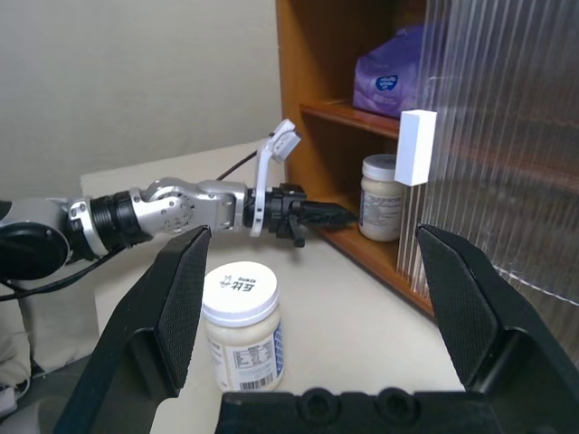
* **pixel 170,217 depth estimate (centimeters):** 36.0
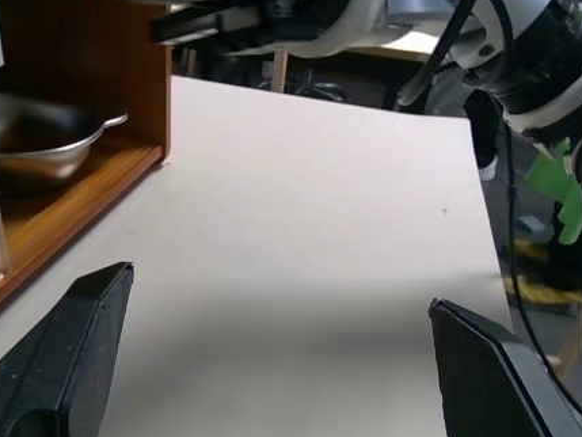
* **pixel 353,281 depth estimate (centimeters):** 35.0
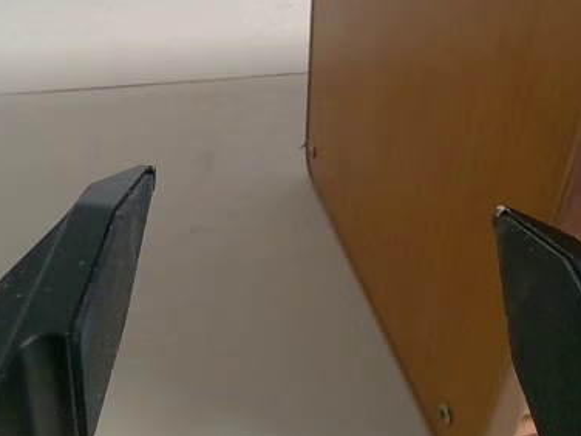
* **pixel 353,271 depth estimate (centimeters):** 21.1
